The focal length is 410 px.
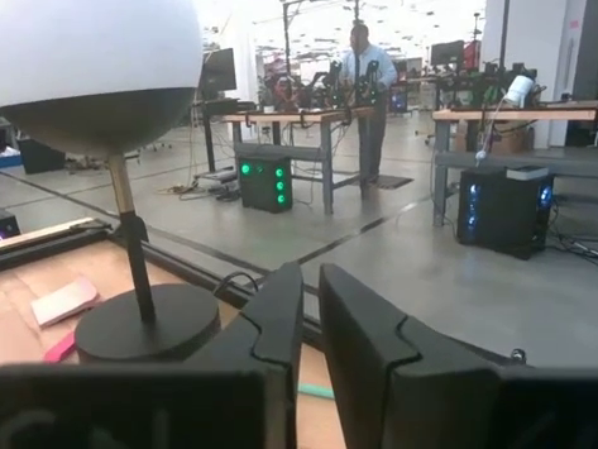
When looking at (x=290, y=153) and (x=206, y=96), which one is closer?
(x=290, y=153)

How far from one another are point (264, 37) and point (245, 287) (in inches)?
195.26

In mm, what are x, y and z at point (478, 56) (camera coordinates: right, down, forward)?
(1891, -1781, 4415)

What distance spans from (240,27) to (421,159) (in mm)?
2720

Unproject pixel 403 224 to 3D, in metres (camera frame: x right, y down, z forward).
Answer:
(0.821, -0.001, 3.288)

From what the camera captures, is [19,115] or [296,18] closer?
[19,115]

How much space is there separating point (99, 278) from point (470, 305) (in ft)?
6.362

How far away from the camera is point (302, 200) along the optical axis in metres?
4.039

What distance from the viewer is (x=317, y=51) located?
4649mm

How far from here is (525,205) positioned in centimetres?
259.3

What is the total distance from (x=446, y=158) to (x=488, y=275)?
1.071 meters

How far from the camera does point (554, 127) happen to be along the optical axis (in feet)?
11.638

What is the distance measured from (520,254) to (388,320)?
293.4 centimetres

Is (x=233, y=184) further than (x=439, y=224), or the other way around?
(x=233, y=184)

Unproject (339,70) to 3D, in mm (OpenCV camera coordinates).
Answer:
(354, -1377, 3659)

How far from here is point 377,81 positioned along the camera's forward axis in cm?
369.4

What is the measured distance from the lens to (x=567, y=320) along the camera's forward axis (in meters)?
1.939

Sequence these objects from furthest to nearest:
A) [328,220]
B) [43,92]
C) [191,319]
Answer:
[328,220] > [191,319] > [43,92]

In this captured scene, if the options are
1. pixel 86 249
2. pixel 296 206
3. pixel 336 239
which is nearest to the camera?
pixel 86 249

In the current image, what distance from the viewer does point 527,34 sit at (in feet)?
14.449

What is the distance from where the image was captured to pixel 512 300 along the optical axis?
2.133 metres

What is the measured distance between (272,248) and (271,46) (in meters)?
3.011

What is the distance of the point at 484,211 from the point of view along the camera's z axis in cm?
278.6
